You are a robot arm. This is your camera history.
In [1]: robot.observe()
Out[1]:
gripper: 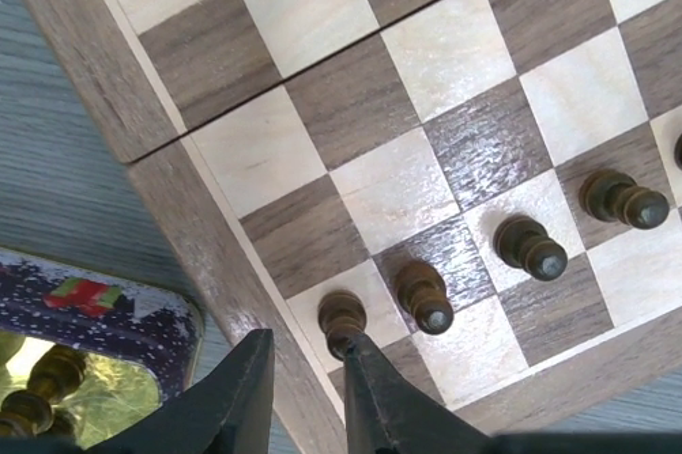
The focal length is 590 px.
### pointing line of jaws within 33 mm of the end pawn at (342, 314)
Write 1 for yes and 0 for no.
1

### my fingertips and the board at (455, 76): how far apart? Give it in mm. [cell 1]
88 mm

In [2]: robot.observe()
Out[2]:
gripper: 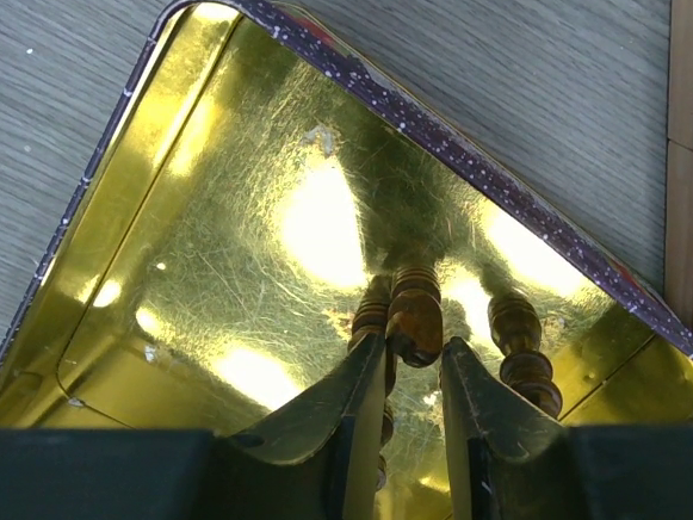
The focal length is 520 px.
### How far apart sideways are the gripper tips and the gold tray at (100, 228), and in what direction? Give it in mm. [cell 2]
95 mm to the left

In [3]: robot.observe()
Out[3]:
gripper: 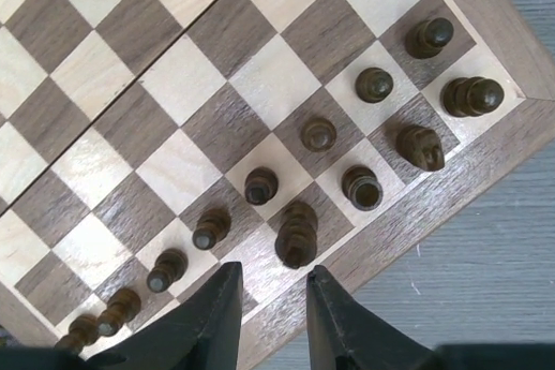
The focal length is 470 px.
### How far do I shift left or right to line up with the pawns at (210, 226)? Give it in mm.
27 mm to the left

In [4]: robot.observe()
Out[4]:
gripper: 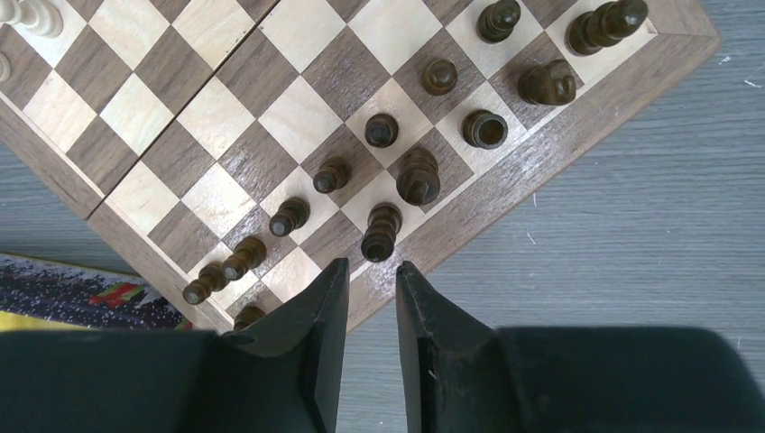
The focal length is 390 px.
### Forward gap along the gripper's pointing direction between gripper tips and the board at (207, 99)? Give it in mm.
84 mm

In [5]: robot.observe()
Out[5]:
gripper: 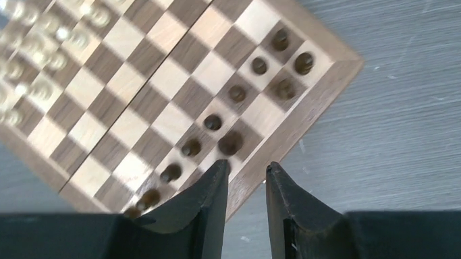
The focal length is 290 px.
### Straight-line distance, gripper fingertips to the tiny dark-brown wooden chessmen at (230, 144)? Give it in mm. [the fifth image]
124 mm

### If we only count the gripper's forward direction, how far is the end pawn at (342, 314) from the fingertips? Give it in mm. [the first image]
23 mm

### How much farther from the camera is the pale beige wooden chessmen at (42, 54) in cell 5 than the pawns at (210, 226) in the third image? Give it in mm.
76 mm

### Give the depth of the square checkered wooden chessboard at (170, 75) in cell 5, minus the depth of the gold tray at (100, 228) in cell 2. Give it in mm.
114 mm

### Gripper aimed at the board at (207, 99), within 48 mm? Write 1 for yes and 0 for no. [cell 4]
0

